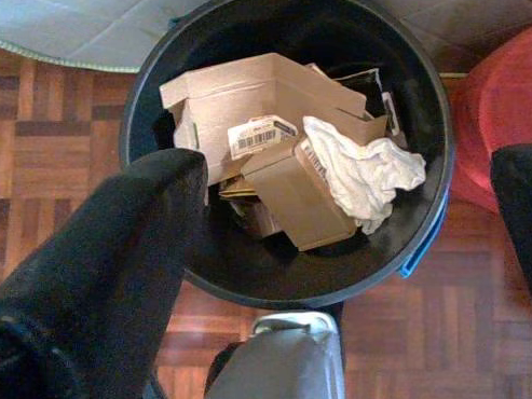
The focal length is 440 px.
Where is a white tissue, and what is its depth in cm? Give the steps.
Position in the image: (366, 175)
Endpoints: (316, 117), (394, 196)
Size in the image = √((394 - 316)² + (196 - 117)²) = 111 px
Physical size ≈ 12.0 cm
Distance = focal length · physical size / size in the image = 440 · 12.0 / 111 = 47.6 cm
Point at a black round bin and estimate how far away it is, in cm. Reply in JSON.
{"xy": [317, 14], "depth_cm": 43.8}
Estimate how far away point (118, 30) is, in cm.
52.8
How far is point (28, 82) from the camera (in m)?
0.705
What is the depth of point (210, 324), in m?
0.673
